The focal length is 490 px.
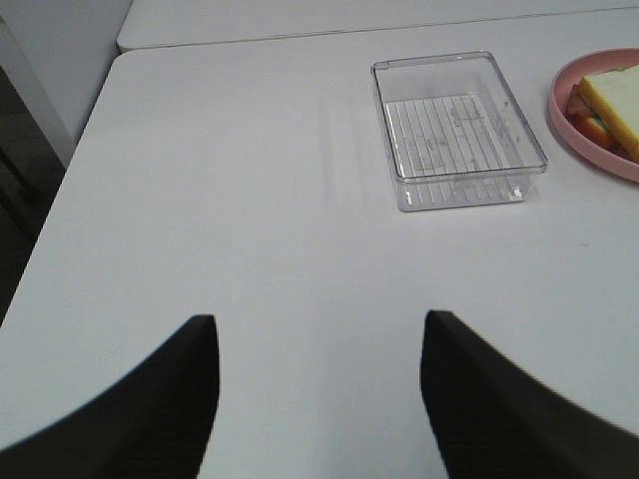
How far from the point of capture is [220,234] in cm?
46.5

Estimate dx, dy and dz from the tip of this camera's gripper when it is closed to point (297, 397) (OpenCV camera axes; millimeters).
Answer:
(-15, 99, 238)

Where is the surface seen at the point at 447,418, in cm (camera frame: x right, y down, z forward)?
(2.7, 4.2, 10.3)

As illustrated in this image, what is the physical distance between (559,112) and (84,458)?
1.798 ft

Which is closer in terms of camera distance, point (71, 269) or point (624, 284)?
point (624, 284)

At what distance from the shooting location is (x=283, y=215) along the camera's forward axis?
0.477 m

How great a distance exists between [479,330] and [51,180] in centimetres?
173.9

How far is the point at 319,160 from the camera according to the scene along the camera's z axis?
0.526 metres

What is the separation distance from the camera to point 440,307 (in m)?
0.400

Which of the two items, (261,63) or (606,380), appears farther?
(261,63)

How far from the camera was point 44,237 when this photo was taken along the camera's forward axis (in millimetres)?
477

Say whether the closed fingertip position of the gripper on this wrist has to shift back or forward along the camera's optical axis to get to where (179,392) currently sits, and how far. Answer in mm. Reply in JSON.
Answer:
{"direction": "back", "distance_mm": 31}

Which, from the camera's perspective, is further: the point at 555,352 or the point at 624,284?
the point at 624,284

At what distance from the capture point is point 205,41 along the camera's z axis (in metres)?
0.699

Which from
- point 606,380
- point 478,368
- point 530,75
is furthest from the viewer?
point 530,75

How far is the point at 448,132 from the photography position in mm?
543

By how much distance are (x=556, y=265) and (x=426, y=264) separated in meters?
0.108

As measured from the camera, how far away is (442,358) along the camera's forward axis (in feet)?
0.341

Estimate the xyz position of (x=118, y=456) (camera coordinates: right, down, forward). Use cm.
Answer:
(-2.6, 3.1, 6.4)

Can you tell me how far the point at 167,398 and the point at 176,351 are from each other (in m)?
0.013

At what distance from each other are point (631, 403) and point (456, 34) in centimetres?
50.1

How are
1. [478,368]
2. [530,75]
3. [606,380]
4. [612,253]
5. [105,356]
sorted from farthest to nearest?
1. [530,75]
2. [612,253]
3. [105,356]
4. [606,380]
5. [478,368]

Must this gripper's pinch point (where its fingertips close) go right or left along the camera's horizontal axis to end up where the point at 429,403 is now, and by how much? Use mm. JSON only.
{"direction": "right", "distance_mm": 26}

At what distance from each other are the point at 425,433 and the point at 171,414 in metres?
0.292

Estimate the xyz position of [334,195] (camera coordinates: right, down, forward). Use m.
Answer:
(0.017, -0.023, 0.491)

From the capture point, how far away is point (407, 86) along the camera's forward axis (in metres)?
0.574

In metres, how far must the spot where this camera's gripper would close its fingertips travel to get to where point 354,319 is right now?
0.282
